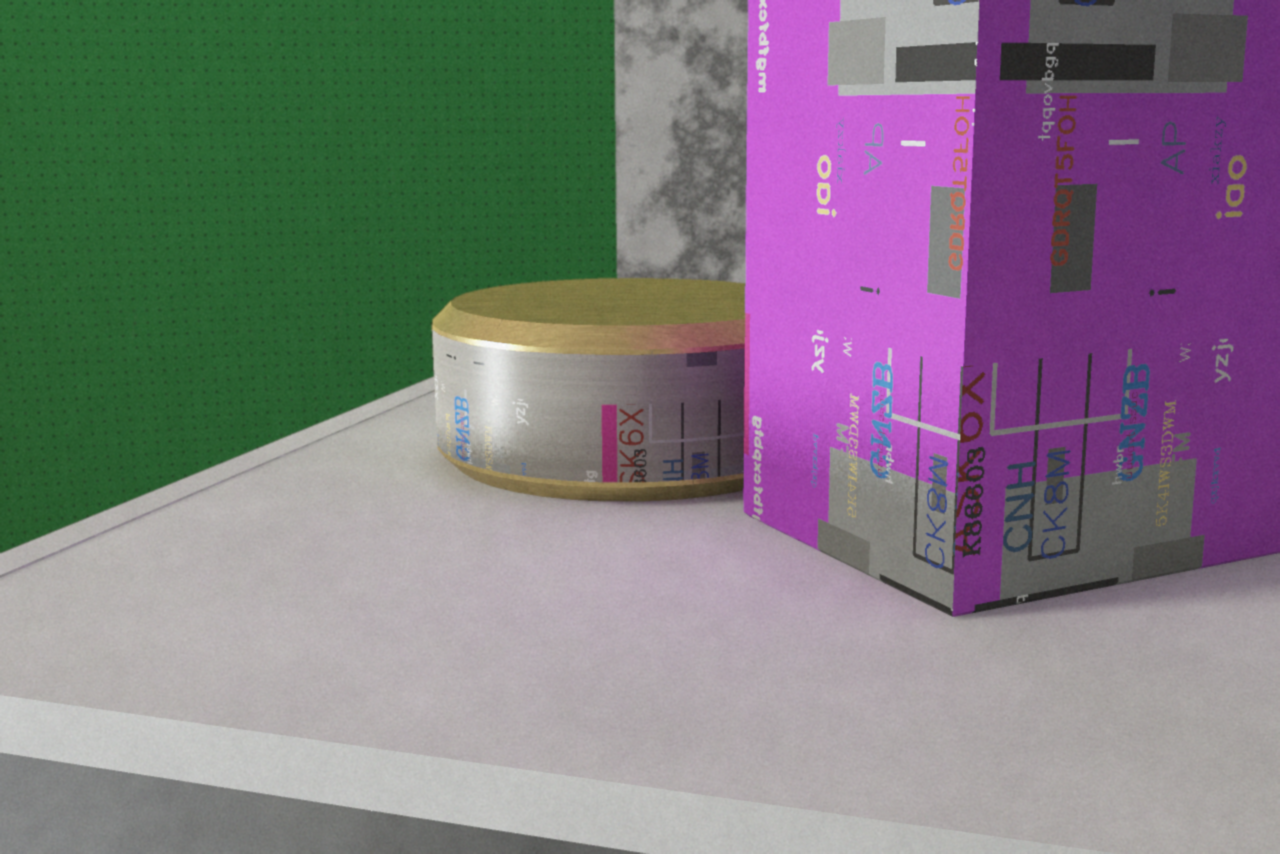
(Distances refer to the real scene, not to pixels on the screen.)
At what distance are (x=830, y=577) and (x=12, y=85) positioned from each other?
8.993ft

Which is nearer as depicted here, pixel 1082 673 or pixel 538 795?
pixel 538 795

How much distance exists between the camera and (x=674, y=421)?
0.275 metres

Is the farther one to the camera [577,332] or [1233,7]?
[577,332]

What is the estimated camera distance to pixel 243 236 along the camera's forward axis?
9.102ft

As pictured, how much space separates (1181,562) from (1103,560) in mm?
17

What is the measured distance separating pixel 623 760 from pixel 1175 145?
12.6 centimetres

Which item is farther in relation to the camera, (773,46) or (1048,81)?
(773,46)

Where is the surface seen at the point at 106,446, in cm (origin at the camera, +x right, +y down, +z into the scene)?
(-104.1, 3.8, 279.8)

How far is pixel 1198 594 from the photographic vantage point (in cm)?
22.7

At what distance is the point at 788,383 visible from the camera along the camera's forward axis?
0.252 metres

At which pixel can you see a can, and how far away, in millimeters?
(595, 388), 274 millimeters

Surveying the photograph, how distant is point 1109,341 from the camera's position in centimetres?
22.0

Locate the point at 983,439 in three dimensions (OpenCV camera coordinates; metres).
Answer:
(0.051, 0.002, 0.213)

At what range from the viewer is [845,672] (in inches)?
7.76

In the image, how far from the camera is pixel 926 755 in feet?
0.564

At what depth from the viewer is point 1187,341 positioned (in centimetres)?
22.7

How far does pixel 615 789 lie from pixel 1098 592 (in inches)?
3.93
